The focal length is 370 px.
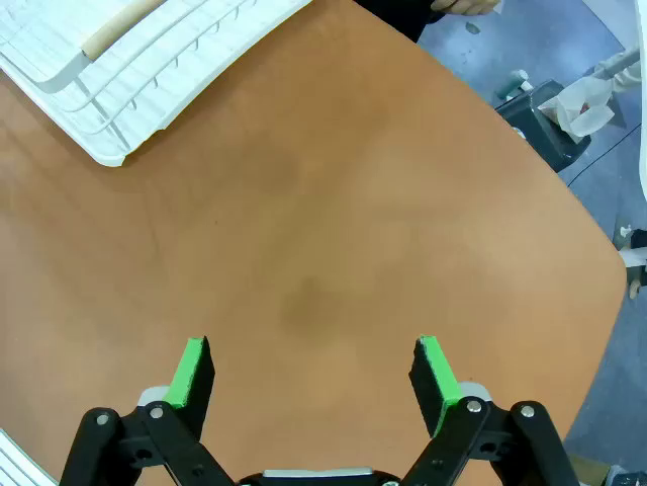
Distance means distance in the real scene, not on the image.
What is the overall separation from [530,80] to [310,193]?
1.799 metres

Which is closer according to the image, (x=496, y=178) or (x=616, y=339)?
(x=496, y=178)

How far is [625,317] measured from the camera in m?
1.365

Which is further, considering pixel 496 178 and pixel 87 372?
pixel 496 178

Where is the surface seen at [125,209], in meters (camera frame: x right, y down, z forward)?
(-0.171, -0.035, 0.283)

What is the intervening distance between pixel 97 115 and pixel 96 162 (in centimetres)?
4.7

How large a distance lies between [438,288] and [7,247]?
41.6 cm

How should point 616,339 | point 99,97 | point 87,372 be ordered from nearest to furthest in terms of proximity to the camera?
point 87,372
point 99,97
point 616,339

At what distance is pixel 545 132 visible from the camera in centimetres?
110.7

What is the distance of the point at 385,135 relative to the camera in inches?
13.07

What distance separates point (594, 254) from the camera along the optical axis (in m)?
0.370

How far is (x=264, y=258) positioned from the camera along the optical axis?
0.985 ft

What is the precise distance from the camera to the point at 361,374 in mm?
304

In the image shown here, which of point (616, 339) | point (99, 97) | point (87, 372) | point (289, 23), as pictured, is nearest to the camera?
point (87, 372)

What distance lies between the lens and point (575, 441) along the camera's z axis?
4.059ft

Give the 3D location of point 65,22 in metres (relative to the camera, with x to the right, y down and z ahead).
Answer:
(-0.301, -0.264, 0.287)

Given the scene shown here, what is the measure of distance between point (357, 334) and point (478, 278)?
0.433 feet

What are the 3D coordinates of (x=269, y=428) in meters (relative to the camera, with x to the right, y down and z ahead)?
(-0.047, 0.152, 0.285)

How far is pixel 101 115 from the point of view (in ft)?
0.909

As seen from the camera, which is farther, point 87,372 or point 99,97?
point 99,97

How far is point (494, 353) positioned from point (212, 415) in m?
0.272

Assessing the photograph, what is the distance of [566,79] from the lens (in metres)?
1.590

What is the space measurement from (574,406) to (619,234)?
1.641m
